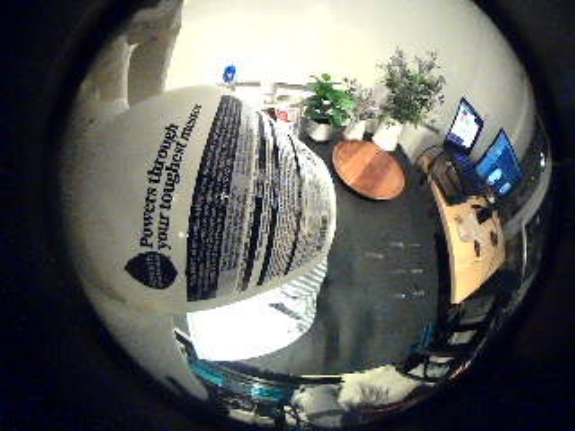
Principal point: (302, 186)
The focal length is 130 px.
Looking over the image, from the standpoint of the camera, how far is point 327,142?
52.6 centimetres

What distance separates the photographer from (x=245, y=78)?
21.55 inches

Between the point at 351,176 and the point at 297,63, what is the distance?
0.583m

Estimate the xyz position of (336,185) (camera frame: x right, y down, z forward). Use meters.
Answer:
(0.092, 0.007, 0.404)

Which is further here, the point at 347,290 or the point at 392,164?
the point at 392,164

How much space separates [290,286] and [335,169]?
0.354 metres

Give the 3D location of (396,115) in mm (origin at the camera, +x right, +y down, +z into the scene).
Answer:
(295, -222, 363)

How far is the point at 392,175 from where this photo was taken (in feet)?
1.345

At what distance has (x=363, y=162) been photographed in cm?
42.6

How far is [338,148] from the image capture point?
1.446ft

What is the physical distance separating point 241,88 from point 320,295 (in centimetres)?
90.4

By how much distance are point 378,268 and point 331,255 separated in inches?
4.92

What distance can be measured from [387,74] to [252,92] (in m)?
0.632

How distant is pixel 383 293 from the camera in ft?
0.759

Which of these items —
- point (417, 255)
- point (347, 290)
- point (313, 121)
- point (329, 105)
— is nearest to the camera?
point (347, 290)

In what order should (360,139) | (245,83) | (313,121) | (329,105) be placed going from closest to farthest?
(329,105)
(313,121)
(360,139)
(245,83)

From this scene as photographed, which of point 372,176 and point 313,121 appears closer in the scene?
point 372,176

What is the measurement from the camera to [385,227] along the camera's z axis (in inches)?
13.21

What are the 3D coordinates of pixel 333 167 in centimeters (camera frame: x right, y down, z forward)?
(9.0, -5.2, 44.5)

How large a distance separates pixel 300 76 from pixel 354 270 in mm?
775

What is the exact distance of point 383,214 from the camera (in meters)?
0.359

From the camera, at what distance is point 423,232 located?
1.080ft
